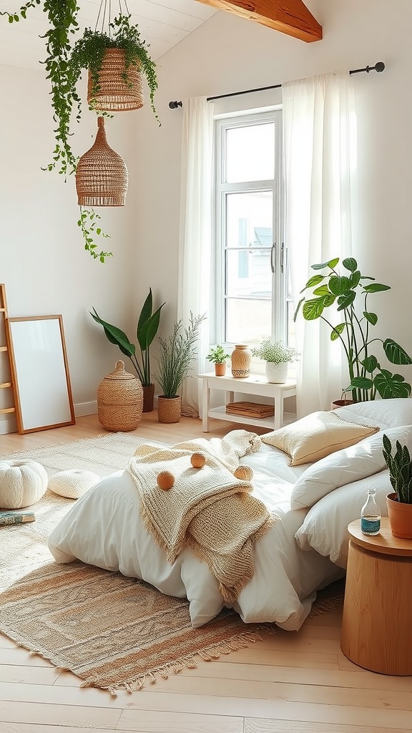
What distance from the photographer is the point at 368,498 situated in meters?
2.58

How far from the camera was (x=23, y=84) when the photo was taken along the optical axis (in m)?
5.76

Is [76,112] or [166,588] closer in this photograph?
[166,588]

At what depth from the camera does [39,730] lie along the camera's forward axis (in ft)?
7.08

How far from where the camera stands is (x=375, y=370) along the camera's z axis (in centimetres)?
520

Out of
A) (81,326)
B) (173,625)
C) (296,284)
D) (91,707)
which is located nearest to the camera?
(91,707)

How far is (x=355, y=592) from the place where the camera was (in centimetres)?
254

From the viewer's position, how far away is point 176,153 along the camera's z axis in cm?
638

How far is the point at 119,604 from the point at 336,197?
10.7 feet

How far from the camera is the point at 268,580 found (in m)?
2.71

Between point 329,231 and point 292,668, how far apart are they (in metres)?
3.33

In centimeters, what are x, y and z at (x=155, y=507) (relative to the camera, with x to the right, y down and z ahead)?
(-20, 55, 300)

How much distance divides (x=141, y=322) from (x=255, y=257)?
114 cm

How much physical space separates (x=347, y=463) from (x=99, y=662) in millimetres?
1172

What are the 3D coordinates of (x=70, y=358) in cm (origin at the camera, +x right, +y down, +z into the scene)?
(-112, -6, 632)

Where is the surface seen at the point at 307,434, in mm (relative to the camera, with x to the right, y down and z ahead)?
(467, 310, 3508)

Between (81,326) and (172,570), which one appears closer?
(172,570)

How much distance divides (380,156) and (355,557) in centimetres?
325

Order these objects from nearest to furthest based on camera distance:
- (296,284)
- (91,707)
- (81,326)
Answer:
(91,707) < (296,284) < (81,326)

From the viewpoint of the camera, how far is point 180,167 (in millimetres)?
6336

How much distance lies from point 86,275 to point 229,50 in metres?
2.11

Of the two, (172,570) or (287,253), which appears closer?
(172,570)

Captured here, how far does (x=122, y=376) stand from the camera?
5910 millimetres
